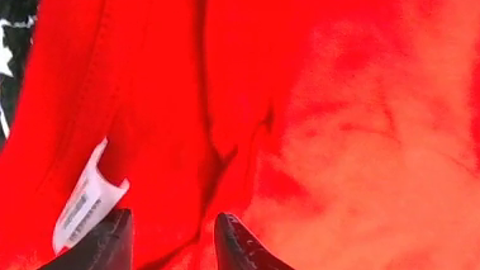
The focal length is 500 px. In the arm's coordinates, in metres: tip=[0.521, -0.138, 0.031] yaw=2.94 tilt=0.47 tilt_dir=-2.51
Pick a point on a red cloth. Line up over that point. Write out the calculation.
Red cloth: pixel (322, 46)
Spot straight below the gripper: (161, 200)
Gap right in the picture ~ 0.052 m
Gap up in the picture ~ 0.047 m
Picture right, in the arm's axes = (cos(yaw), sin(yaw)) = (cos(2.94), sin(2.94)) = (-0.980, 0.200)
Picture up, in the arm's axes = (-sin(yaw), cos(yaw)) = (-0.200, -0.980)
Move = gap right * picture right + gap up * picture up = 0.052 * (-0.980, 0.200) + 0.047 * (-0.200, -0.980) = (-0.060, -0.036) m
Goal = tip + move = (0.521, -0.138) + (-0.060, -0.036) = (0.461, -0.174) m
Distance to move = sqrt((-0.060)**2 + (-0.036)**2) = 0.070 m
Lined up before the move (within 0.02 m)? 0.070 >= 0.02, so no
